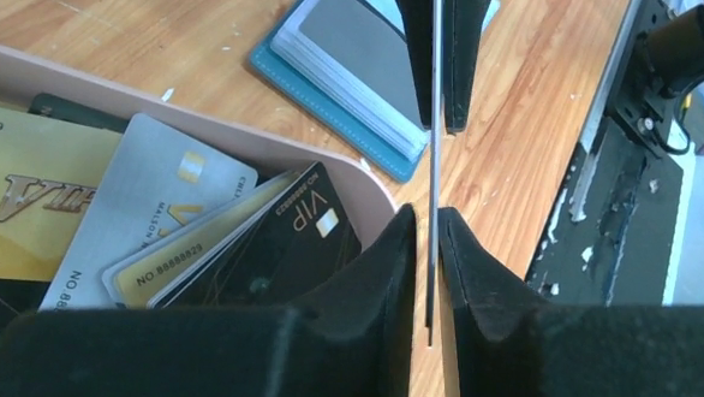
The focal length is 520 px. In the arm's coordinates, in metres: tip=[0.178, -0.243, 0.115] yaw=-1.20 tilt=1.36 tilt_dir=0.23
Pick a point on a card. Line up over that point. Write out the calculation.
Card: pixel (6, 165)
Spot straight below the gripper: (293, 275)
Offset right in the image: about -0.109 m
Offset up in the image: about 0.015 m
Image right, in the arm's axes = (cos(yaw), sin(yaw)) = (cos(-1.20), sin(-1.20)) = (0.362, -0.932)
Image up, in the arm's axes = (-sin(yaw), cos(yaw)) = (0.932, 0.362)
Move = offset right * image right + offset up * image up = -0.109 * (0.362, -0.932) + 0.015 * (0.932, 0.362) = (-0.025, 0.107) m
Target = tip + move = (0.178, -0.243) + (-0.025, 0.107) = (0.153, -0.136) m
Distance to move = sqrt((-0.025)^2 + 0.107^2) = 0.110 m
Lined up before the move (within 0.02 m)? 0.110 >= 0.02, so no
